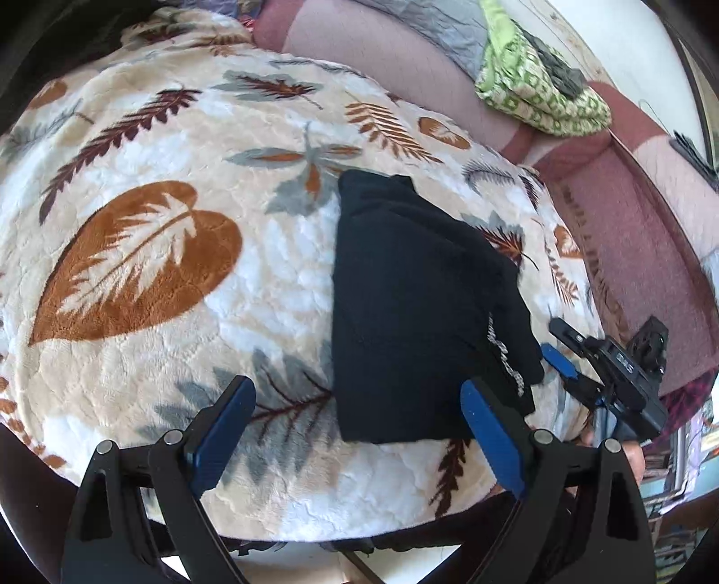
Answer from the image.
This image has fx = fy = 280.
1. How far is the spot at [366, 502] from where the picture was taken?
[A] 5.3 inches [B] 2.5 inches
[A]
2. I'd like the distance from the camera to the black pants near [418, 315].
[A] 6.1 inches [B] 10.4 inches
[A]
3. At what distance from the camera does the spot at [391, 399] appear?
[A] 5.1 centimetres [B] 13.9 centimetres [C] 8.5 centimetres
[B]
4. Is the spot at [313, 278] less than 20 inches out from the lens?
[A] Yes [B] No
[A]
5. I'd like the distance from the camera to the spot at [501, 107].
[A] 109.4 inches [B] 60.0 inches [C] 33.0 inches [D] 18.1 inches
[D]
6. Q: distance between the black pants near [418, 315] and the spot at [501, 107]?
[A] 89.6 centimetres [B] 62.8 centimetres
[B]
